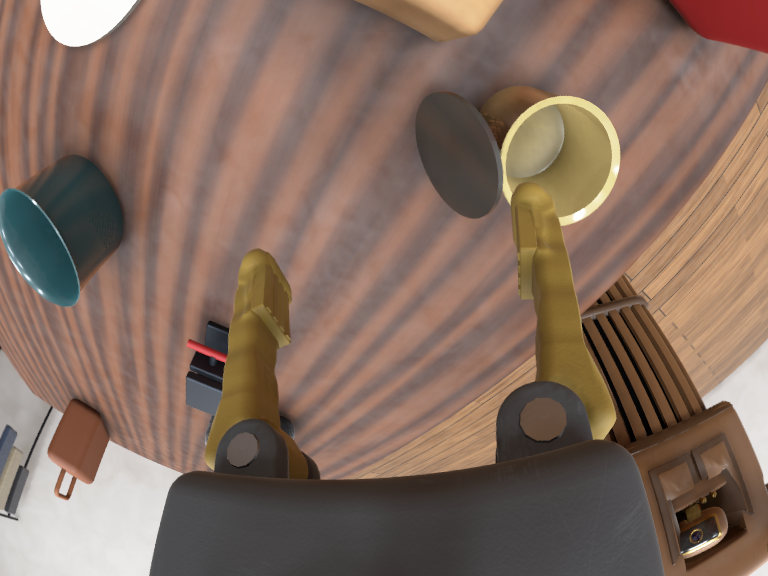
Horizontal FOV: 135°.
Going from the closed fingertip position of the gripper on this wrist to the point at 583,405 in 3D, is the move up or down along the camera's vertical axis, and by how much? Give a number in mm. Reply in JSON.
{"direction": "down", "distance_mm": 42}

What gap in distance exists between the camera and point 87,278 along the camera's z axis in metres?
0.235

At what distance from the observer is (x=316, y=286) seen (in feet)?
1.086

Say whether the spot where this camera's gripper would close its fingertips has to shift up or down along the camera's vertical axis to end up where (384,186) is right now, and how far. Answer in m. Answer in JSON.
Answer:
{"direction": "up", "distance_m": 0.064}

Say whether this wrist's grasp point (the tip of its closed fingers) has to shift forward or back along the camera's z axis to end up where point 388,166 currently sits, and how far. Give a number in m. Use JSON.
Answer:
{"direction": "forward", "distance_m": 0.114}

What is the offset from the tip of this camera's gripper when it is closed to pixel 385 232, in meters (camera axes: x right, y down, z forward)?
(-0.002, -0.030, 0.155)

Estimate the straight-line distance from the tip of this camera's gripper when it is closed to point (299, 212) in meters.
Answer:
0.168

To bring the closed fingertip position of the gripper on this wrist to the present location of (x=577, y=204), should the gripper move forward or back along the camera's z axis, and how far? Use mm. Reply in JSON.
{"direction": "forward", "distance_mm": 57}

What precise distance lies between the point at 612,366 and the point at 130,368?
0.947 meters

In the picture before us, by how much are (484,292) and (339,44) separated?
0.883 ft

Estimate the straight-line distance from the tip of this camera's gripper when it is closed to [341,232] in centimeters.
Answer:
16.3

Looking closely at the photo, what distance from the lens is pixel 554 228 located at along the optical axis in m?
0.095

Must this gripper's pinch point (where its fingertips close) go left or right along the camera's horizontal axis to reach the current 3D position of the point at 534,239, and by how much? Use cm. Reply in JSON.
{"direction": "right", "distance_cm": 4.3}

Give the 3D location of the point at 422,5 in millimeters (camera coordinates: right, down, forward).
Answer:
(16, -121, 102)

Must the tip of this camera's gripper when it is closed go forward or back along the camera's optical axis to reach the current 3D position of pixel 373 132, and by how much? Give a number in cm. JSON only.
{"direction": "forward", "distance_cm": 9.6}

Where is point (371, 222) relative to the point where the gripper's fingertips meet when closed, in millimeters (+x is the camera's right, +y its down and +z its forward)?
(-14, -38, 148)

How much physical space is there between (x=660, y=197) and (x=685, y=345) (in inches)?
98.08

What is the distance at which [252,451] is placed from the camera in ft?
0.204

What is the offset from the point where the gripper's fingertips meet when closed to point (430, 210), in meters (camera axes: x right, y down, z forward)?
(0.037, -0.047, 0.139)

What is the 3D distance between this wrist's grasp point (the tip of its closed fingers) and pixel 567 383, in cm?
9.3
